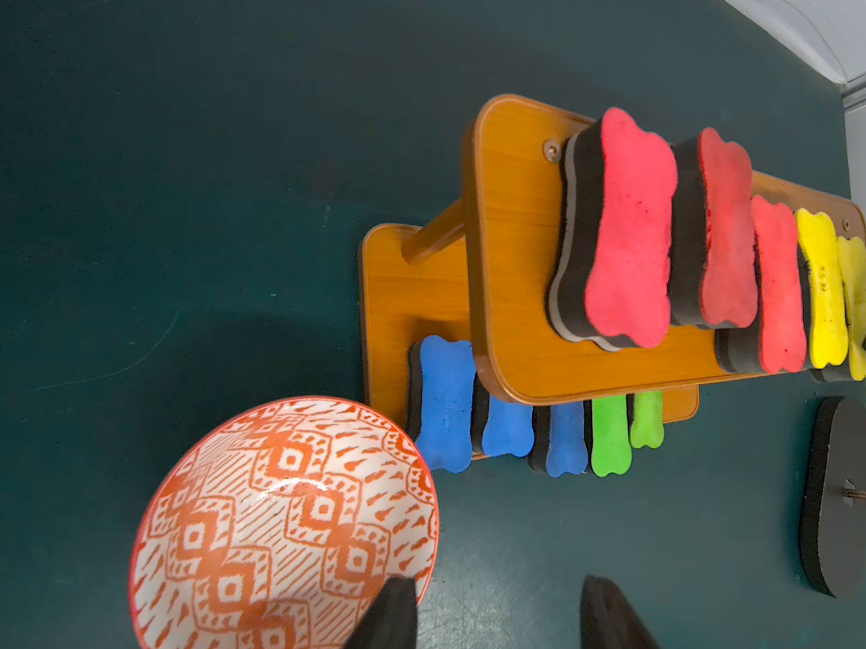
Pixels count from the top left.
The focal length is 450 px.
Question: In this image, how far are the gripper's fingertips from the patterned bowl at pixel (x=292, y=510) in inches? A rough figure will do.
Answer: 6 inches from the fingertips.

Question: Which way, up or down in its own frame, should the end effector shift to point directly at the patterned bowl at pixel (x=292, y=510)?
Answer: It's down.

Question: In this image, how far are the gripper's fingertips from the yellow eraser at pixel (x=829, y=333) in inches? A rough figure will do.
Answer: 8 inches from the fingertips.

